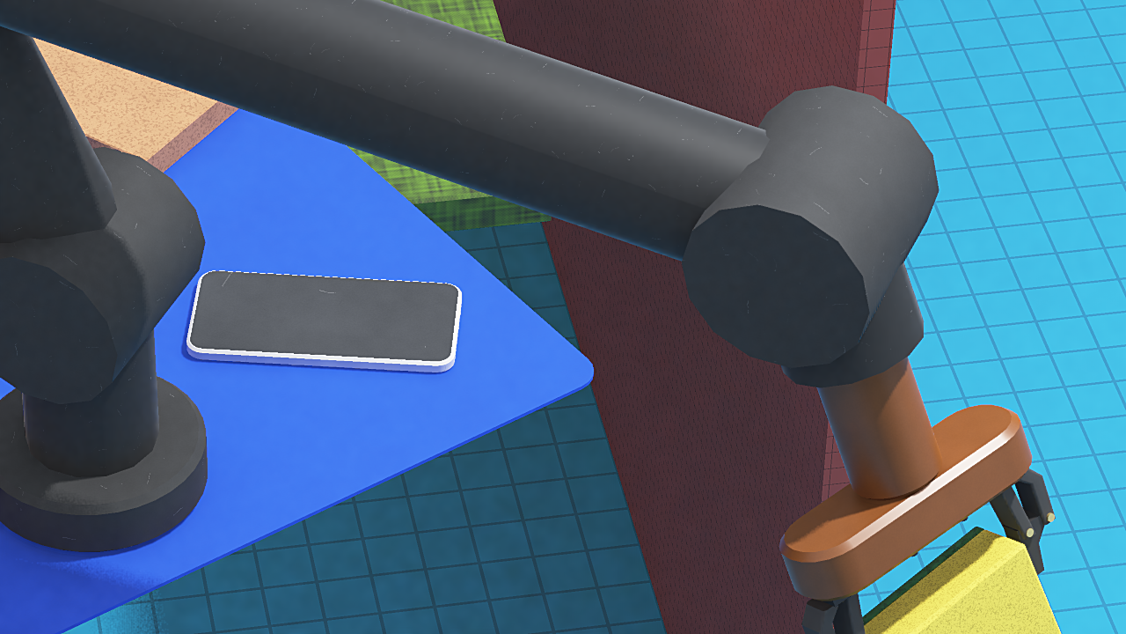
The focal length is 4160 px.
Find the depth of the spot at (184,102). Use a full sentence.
The spot at (184,102) has a depth from the camera of 2.56 meters.
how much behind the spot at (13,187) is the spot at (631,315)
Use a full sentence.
The extra depth of the spot at (631,315) over the spot at (13,187) is 1.20 meters.
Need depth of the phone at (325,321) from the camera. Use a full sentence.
Looking through the camera, the phone at (325,321) is about 2.42 meters away.
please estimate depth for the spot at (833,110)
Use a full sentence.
The range from the camera to the spot at (833,110) is 2.02 meters.
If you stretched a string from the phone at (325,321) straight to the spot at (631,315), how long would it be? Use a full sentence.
A string stretched from the phone at (325,321) to the spot at (631,315) would measure 0.96 meters.
